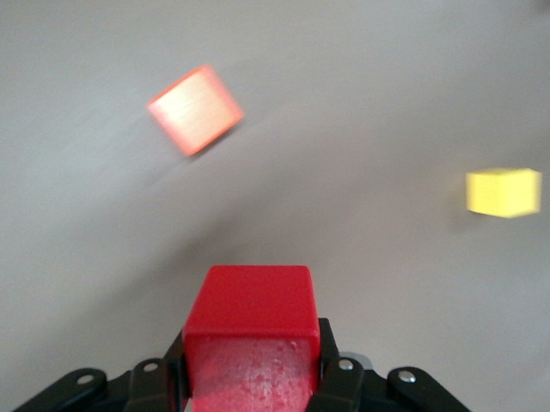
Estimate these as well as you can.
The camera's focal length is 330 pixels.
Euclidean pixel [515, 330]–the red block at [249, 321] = 53.7cm
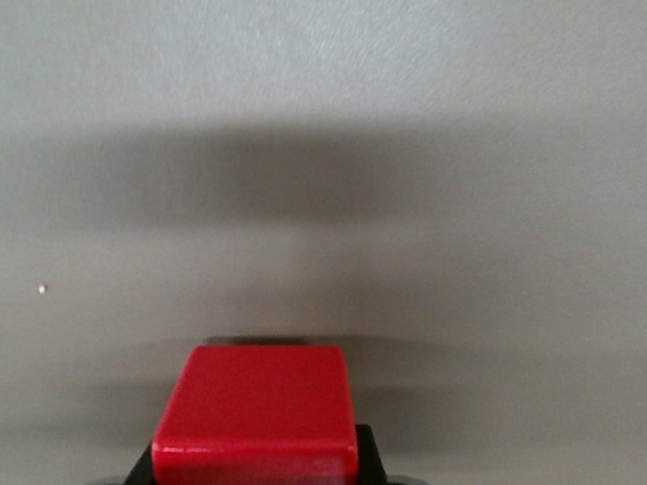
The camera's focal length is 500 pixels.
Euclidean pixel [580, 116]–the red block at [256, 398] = 12.5cm
